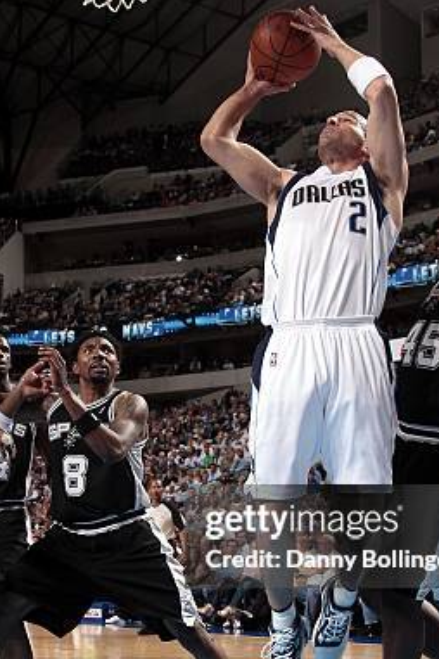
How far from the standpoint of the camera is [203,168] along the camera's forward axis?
34.8 m

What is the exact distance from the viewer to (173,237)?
117 feet

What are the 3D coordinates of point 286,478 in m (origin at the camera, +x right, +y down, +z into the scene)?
(0.24, 0.54, 3.86)

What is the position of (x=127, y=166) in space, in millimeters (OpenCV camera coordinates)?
(-3092, -5442, 36240)

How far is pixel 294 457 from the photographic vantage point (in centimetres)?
386

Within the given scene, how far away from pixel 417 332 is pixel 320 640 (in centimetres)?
129

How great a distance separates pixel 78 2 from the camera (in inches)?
1271

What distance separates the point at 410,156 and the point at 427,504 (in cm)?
2448

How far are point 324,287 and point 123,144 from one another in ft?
111

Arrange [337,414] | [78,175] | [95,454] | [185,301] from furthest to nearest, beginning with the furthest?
[78,175] → [185,301] → [95,454] → [337,414]

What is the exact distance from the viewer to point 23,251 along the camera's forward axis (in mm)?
36783

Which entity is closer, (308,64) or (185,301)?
(308,64)

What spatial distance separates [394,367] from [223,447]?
1763 centimetres

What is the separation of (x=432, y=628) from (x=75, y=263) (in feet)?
107

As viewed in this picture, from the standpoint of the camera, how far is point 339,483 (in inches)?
152

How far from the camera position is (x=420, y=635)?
13.6ft

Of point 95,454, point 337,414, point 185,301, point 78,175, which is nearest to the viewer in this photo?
point 337,414

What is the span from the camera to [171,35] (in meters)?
34.6

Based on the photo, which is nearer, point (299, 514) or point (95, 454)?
point (299, 514)

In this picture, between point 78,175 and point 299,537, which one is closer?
point 299,537

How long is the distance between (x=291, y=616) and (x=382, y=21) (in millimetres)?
28836

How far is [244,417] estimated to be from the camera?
951 inches

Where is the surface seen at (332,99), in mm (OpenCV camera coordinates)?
(3487, -7069, 33032)
